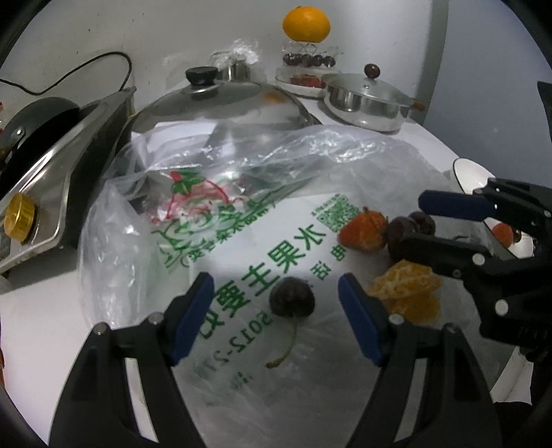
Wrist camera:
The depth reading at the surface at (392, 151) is 0.16 meters.
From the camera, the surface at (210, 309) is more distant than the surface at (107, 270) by 0.05 meters.
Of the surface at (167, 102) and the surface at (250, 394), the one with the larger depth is the surface at (167, 102).
